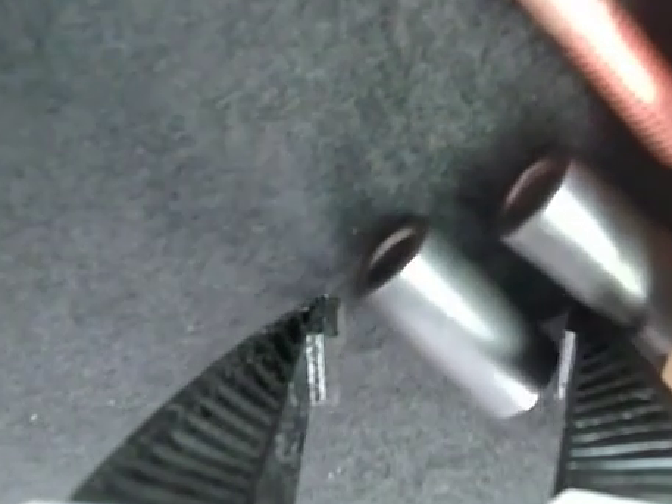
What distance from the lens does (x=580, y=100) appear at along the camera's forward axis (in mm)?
129

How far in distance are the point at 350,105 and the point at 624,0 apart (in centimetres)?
5.4

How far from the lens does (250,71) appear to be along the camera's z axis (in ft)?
0.41

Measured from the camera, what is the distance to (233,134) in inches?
5.18

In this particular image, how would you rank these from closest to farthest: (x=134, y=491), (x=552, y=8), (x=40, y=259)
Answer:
1. (x=134, y=491)
2. (x=552, y=8)
3. (x=40, y=259)

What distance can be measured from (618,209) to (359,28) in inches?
2.33

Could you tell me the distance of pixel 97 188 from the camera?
5.47 inches

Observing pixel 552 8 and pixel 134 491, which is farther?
pixel 552 8

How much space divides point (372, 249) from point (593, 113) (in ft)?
0.17

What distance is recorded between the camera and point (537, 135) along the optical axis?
0.13 metres

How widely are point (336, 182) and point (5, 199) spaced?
68mm

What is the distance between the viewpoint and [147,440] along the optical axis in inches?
3.69

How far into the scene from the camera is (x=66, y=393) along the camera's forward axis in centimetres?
16.8

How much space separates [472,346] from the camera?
5.29 inches

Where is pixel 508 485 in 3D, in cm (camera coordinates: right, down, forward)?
(4.6, 6.2, 18.1)

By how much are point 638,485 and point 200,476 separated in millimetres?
56

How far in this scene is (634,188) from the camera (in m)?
0.14

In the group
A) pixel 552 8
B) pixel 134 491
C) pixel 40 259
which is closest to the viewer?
pixel 134 491

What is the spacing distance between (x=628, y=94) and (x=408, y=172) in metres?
0.04

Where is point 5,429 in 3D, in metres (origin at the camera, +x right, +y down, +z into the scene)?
(-0.083, 0.044, 0.175)

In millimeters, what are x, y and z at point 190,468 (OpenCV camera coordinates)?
(-19, 28, 90)

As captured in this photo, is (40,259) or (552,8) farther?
(40,259)
